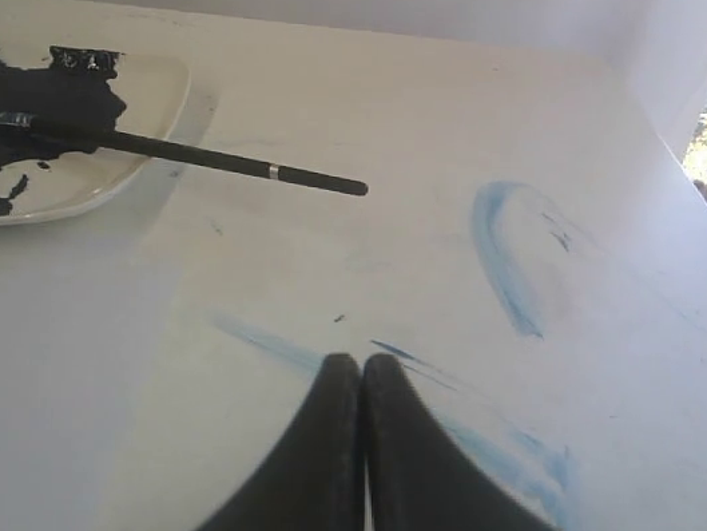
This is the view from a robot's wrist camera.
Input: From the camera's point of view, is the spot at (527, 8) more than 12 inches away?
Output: Yes.
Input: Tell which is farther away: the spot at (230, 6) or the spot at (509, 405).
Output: The spot at (230, 6).
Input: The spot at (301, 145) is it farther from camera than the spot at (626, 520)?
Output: Yes.
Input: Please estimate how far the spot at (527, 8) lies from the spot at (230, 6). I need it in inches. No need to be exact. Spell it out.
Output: Thirteen inches.
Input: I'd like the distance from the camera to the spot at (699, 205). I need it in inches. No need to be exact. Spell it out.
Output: Nineteen inches.
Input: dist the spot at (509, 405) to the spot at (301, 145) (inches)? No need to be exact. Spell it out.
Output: Ten inches.
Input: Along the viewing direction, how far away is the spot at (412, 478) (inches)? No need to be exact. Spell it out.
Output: Three inches.
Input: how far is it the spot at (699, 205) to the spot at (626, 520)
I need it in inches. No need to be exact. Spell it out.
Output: Twelve inches.
